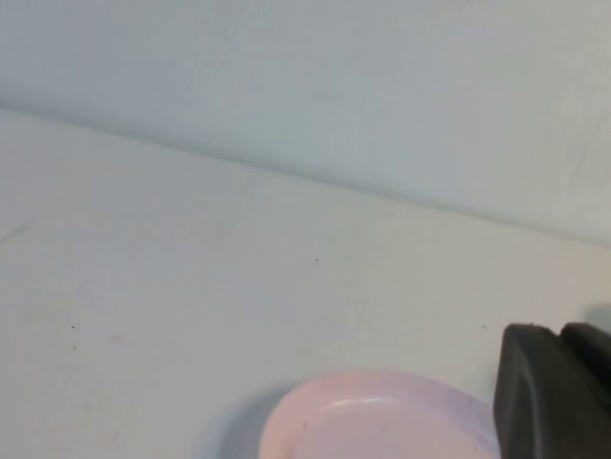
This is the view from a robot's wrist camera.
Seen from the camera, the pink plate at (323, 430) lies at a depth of 373 millimeters.
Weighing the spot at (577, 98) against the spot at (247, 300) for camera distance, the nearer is the spot at (247, 300).
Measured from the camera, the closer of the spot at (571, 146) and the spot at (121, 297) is the spot at (121, 297).
